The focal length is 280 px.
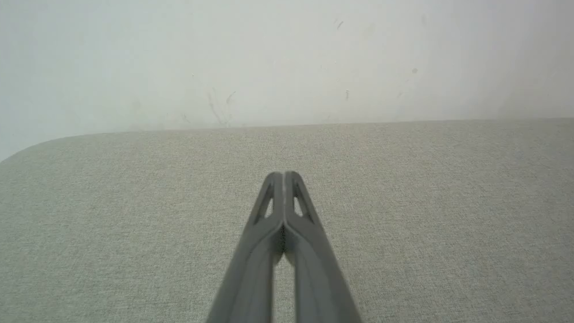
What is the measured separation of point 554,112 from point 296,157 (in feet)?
2.123

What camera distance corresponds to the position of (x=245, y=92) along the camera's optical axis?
533mm

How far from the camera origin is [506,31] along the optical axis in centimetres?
47.7

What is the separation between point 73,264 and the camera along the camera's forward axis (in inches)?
9.24

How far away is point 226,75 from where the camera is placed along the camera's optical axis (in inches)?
20.11

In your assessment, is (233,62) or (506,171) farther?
(233,62)

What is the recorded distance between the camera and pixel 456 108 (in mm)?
577

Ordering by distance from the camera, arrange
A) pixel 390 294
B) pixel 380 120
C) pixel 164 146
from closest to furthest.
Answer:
1. pixel 390 294
2. pixel 164 146
3. pixel 380 120

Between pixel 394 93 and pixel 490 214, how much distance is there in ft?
1.124

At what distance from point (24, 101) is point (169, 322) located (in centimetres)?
57.8

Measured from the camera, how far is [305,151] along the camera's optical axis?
0.357m

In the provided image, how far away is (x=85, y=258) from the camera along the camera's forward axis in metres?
0.239

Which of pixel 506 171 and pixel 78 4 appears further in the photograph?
pixel 78 4

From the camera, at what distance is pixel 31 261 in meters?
0.240

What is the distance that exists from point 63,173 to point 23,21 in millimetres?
305

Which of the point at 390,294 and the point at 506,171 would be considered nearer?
the point at 390,294

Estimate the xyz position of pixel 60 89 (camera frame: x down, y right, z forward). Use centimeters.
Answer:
(-13.2, -42.0, 51.4)

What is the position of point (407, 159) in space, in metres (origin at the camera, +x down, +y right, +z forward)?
(-0.002, 0.144, 0.335)

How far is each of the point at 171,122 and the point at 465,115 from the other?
0.615 meters

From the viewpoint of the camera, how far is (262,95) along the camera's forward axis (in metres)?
0.539

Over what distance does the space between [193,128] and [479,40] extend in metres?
0.570

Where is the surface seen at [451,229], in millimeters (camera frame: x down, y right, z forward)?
(59, 143, 246)

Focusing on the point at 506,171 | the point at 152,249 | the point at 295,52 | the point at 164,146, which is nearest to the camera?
the point at 152,249
